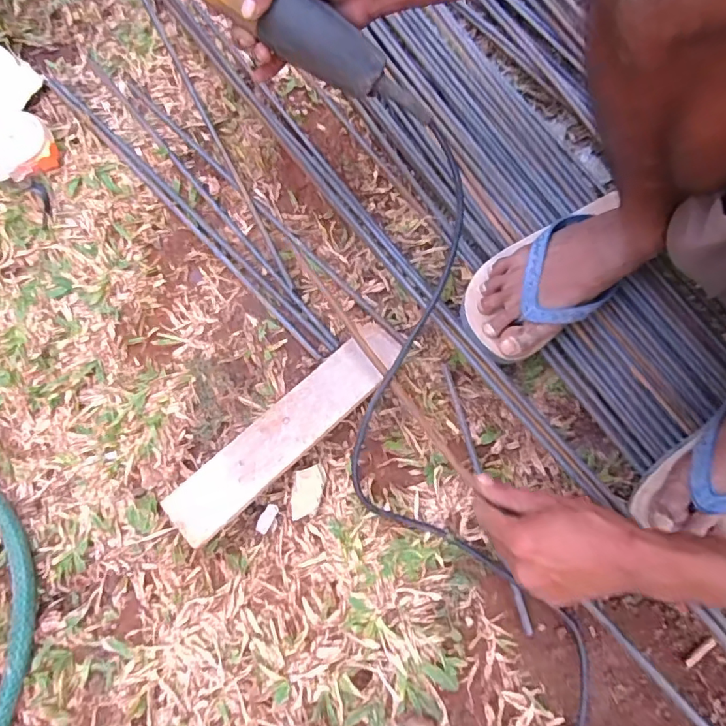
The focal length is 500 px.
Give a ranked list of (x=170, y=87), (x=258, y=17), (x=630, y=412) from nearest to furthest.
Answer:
1. (x=258, y=17)
2. (x=630, y=412)
3. (x=170, y=87)

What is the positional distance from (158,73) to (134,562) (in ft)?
1.958

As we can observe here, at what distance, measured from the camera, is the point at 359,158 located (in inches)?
25.07

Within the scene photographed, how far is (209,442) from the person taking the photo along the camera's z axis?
21.72 inches

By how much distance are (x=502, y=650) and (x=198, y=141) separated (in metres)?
0.656

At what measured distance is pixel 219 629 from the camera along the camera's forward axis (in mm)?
516

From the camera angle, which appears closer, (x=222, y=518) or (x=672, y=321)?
(x=222, y=518)

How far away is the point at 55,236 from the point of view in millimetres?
568

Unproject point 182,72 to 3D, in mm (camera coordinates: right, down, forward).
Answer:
(-242, -388, 626)

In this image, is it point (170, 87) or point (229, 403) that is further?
point (170, 87)

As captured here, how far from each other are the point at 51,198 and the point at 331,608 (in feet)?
1.824

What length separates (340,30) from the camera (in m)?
0.395

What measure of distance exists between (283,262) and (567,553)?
15.85 inches

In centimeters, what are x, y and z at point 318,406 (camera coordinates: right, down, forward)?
(-4.7, 4.1, 51.7)

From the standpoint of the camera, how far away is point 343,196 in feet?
1.860

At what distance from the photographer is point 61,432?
1.812ft

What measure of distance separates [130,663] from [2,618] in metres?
0.142

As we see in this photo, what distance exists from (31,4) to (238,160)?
37.7cm

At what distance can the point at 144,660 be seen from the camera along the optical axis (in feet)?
1.685

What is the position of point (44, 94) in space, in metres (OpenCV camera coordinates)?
(-0.411, -0.347, 0.597)

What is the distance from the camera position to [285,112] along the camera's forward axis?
2.039 ft

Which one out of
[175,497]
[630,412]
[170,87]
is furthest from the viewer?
[170,87]

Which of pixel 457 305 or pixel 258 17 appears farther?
pixel 457 305
